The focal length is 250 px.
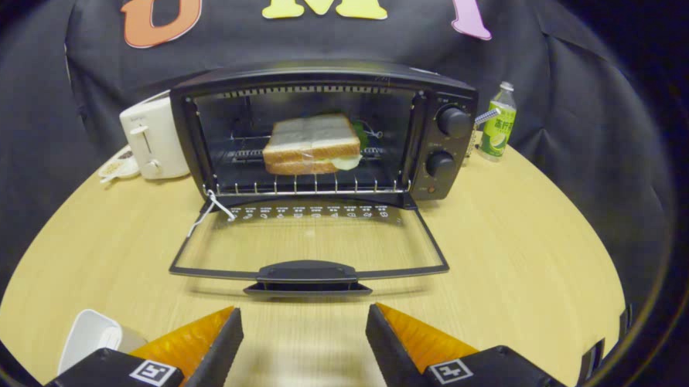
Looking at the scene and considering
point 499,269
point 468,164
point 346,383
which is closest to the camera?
point 346,383

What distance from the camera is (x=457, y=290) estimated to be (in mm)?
225

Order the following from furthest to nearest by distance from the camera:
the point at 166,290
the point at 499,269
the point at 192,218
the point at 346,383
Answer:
the point at 192,218, the point at 499,269, the point at 166,290, the point at 346,383

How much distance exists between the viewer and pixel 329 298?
217 mm

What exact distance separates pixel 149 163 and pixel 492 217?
57.0cm

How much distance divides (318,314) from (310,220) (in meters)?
0.141

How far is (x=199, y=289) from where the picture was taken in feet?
0.674

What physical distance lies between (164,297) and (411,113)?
0.349 meters

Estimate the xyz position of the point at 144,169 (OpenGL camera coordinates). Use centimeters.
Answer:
(-35.4, 6.0, -34.1)

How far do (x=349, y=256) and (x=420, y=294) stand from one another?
0.090m

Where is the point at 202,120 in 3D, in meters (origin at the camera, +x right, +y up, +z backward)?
(-0.154, 0.099, -0.234)

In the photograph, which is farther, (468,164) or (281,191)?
(468,164)

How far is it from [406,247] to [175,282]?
0.265 metres

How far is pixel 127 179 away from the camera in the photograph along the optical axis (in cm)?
37.1

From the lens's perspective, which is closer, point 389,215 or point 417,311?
point 417,311

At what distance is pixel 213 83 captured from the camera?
205 mm

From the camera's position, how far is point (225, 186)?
0.953 ft

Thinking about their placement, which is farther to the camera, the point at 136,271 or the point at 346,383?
the point at 136,271

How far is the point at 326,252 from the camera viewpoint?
0.863 ft

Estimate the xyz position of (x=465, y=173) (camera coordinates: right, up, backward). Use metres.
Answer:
(0.231, 0.047, -0.432)

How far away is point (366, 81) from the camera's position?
224 mm

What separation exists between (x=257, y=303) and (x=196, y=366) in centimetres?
15.0

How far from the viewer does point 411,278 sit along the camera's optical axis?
0.240 m
